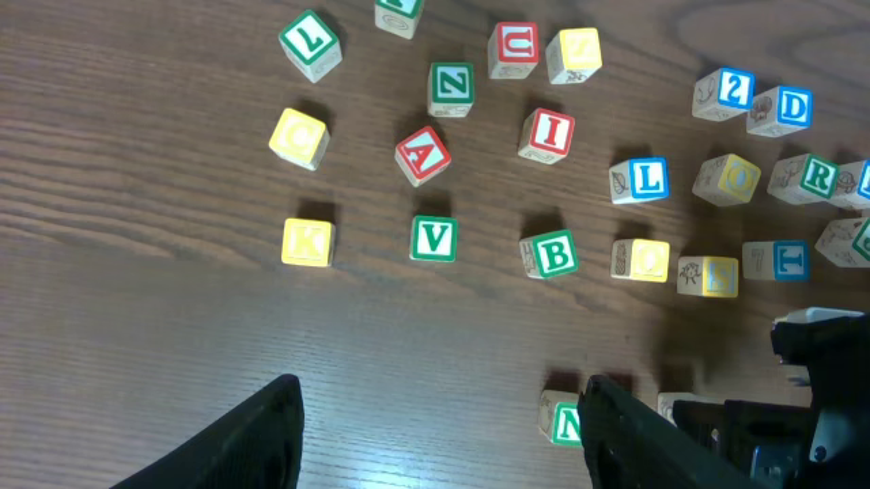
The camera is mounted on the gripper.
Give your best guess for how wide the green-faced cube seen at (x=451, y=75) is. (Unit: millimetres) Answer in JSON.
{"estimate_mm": 33}

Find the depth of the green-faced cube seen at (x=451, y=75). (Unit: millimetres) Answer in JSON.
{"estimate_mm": 312}

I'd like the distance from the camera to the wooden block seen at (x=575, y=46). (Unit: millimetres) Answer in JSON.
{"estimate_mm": 324}

